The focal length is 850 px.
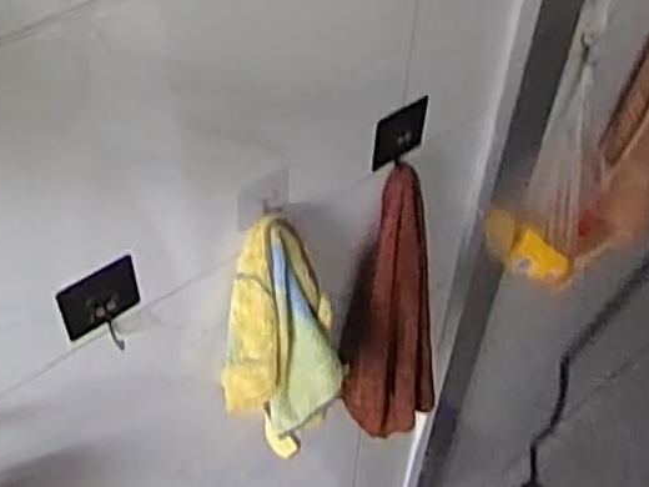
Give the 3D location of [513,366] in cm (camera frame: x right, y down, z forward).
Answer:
(32.3, 21.0, 146.1)

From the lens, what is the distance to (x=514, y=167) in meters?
0.99

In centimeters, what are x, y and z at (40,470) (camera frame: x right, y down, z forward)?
(-27.6, 22.0, 81.3)

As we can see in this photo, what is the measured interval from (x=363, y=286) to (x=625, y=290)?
1.773 ft

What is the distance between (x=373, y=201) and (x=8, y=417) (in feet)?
1.35

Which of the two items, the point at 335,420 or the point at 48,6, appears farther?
the point at 335,420

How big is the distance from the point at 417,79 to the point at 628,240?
1.892ft

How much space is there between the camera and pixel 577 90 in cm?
99.3

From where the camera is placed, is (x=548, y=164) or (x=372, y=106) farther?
(x=548, y=164)

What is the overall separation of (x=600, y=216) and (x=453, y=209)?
11.31 inches

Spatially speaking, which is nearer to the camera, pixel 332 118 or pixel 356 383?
pixel 332 118

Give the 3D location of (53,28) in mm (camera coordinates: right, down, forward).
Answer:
(-160, -127, 494)

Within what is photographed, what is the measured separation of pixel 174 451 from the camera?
0.93 m

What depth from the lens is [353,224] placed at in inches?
34.85

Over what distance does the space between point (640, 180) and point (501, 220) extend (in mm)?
205

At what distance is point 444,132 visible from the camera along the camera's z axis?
35.41 inches

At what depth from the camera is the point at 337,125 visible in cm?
75.0

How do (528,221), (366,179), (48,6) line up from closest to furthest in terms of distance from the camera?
(48,6) < (366,179) < (528,221)

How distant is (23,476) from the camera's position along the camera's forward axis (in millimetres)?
800

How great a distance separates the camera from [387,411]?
3.615 ft

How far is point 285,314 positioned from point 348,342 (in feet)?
0.72

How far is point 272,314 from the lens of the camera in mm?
786

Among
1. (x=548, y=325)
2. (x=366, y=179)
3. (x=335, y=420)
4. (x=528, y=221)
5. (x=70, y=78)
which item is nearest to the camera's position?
(x=70, y=78)
